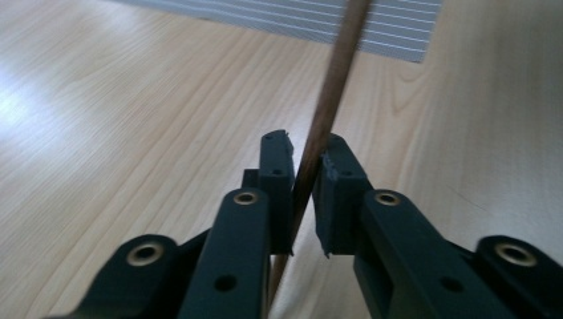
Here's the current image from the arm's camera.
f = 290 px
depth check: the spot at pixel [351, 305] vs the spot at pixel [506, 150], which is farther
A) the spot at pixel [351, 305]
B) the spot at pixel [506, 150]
B)
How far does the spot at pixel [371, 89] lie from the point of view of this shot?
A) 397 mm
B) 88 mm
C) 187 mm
C)
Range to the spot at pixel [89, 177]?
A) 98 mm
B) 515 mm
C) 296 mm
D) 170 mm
D)
